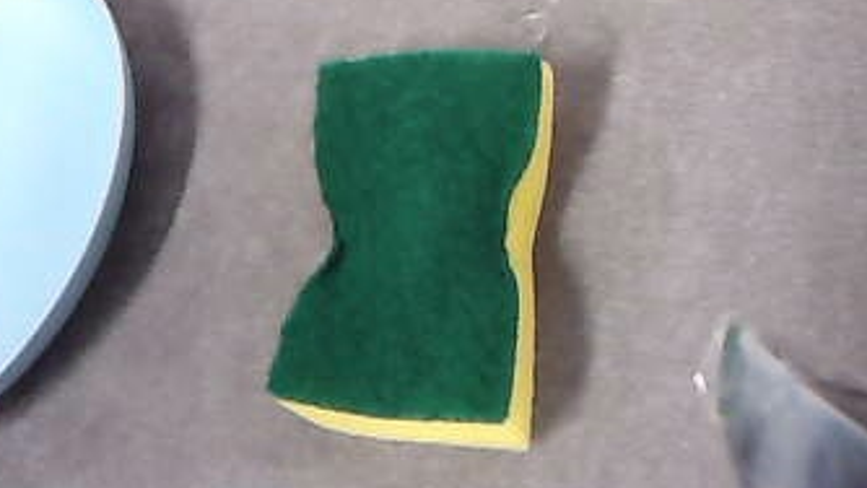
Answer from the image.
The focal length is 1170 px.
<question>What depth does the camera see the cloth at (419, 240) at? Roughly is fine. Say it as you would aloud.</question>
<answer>Thirty centimetres.</answer>
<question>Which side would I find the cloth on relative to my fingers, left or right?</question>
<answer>Right.</answer>
